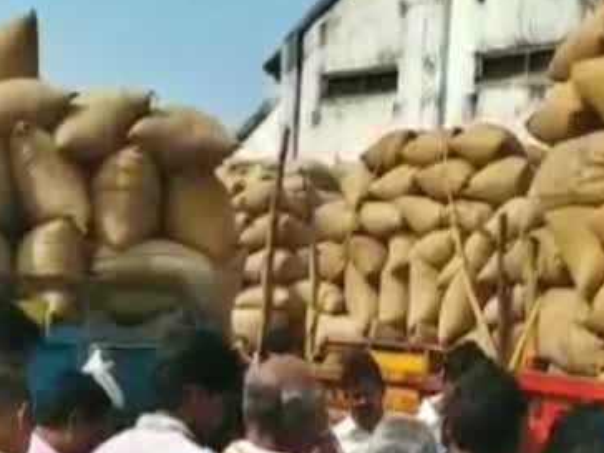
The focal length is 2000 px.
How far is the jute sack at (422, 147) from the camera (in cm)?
1261.7
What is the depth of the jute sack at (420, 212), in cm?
1247.7
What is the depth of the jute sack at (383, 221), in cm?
1290.6
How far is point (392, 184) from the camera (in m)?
12.84
